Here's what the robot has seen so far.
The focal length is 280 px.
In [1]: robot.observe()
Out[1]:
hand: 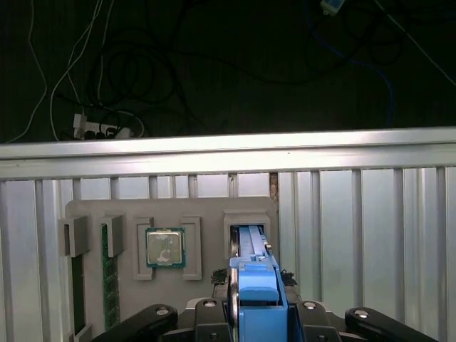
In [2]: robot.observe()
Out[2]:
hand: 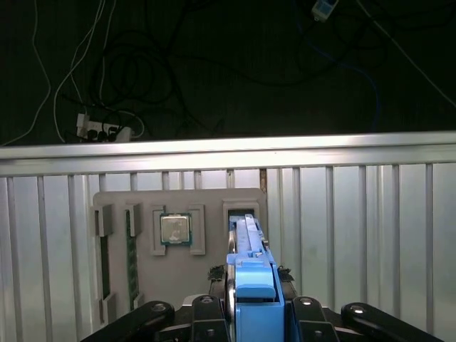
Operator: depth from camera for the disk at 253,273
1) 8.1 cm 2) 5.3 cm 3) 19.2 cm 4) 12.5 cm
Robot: 4)
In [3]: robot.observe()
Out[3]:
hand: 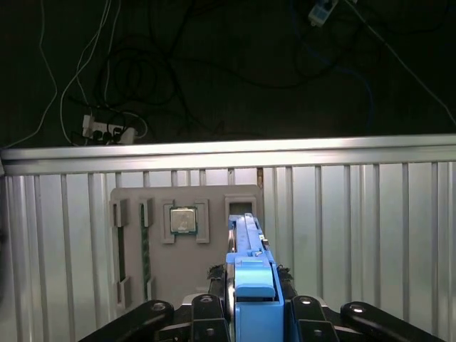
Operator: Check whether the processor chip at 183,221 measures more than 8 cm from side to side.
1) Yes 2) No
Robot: 2)
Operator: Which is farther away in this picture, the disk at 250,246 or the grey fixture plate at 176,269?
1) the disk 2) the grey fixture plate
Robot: 2)
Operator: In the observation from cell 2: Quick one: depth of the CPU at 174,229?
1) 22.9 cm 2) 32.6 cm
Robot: 2)
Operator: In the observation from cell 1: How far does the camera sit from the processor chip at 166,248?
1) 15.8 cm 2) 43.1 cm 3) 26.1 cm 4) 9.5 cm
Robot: 3)
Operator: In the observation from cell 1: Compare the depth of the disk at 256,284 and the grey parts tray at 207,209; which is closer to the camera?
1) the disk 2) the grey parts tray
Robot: 1)
